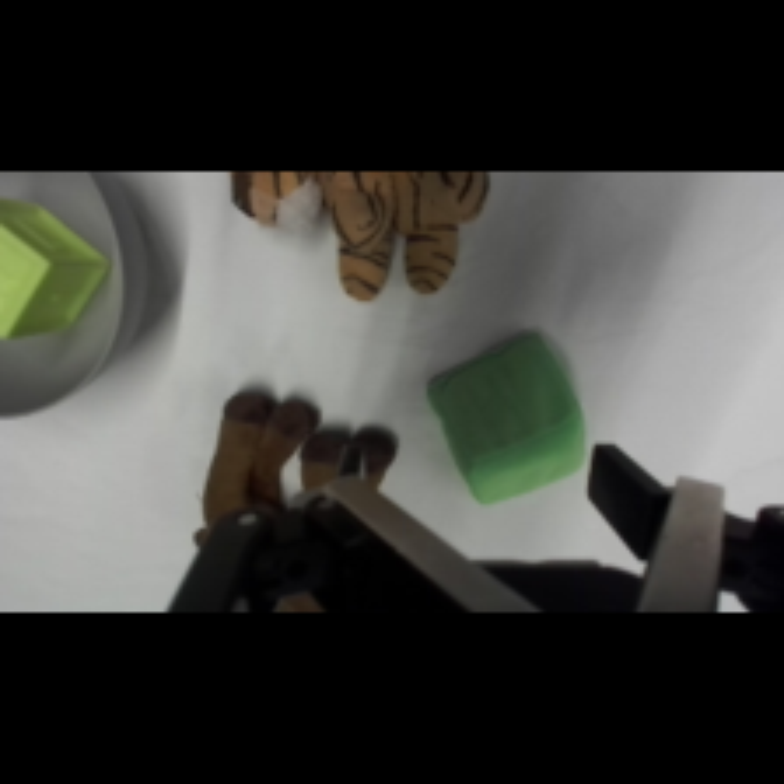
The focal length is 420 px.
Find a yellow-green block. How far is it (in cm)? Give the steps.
Position in the image: (50, 274)
Endpoints: (54, 218), (54, 330)
Size in the image = 330 - 218 = 112 px
Physical size: about 6.7 cm
Depth = focal length * physical size / size in the image = 420 * 6.7 / 112 = 25.1 cm
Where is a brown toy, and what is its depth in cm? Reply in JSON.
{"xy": [369, 208], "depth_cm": 19.2}
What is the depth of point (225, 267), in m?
0.270
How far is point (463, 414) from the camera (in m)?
0.254
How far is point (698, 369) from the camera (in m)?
0.279
